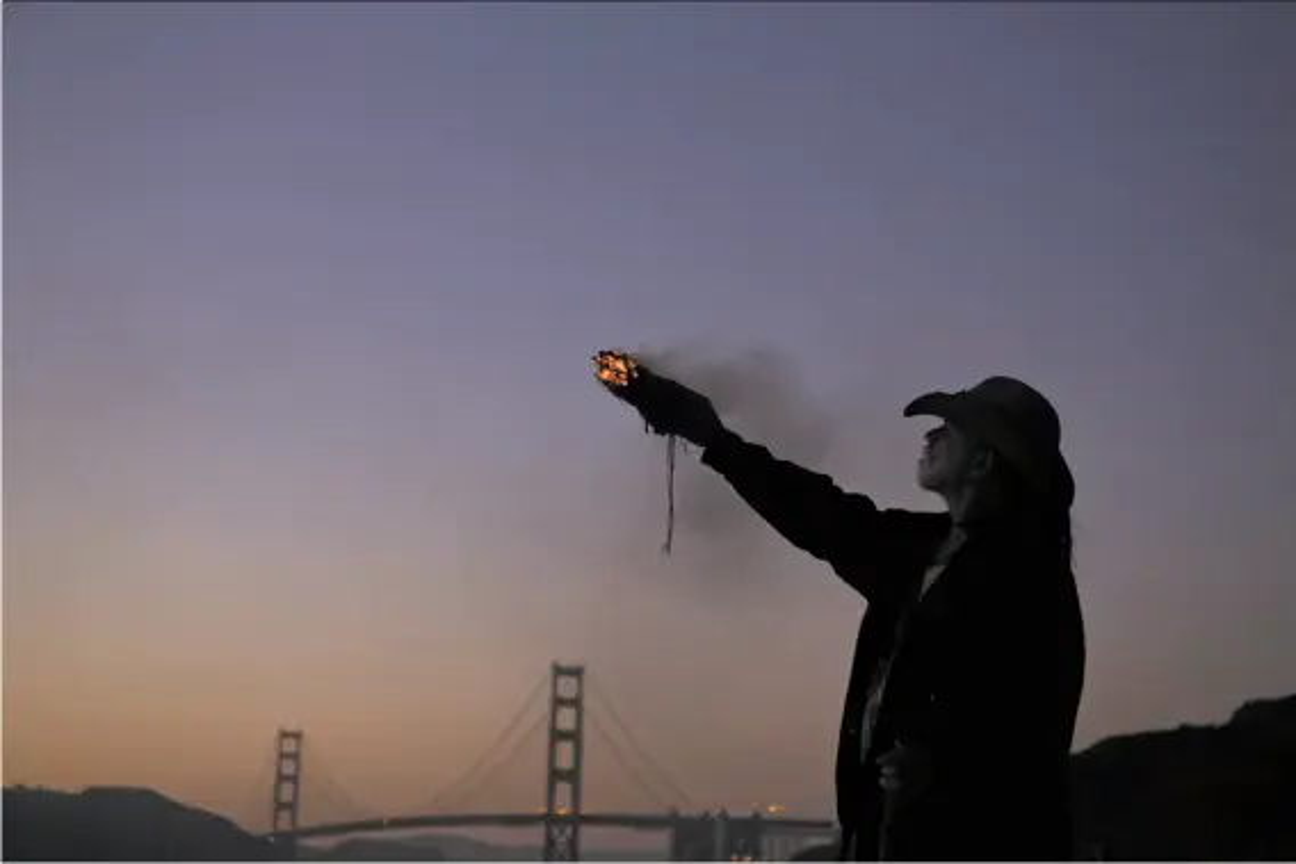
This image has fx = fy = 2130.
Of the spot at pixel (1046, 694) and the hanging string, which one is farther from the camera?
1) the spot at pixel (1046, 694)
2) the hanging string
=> 2)
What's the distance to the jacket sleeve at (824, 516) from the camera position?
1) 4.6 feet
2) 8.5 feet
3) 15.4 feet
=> 3)
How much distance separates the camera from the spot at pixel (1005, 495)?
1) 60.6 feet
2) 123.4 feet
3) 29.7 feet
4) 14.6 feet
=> 4)
